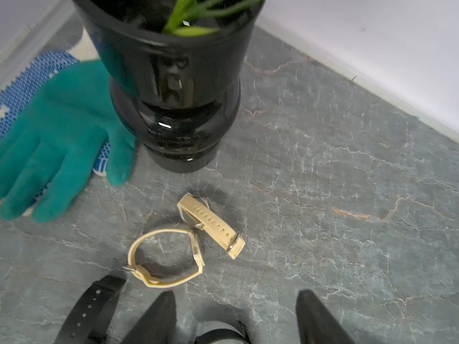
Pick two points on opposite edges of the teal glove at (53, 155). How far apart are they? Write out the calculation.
Physical span ≈ 10.0 cm
Edges: (28, 105), (75, 197)
Span in pixels = sqrt((75 - 28)^2 + (197 - 105)^2) = 103 px
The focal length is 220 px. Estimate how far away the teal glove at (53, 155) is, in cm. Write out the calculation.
Distance = focal length * physical span / span in pixels = 220 * 10.0 / 103 = 21.4 cm
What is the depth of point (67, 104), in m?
0.231
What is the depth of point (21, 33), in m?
0.289
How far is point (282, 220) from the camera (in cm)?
26.6
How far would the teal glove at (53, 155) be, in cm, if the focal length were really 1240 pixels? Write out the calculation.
Distance = focal length * physical span / span in pixels = 1240 * 10.0 / 103 = 120.4 cm
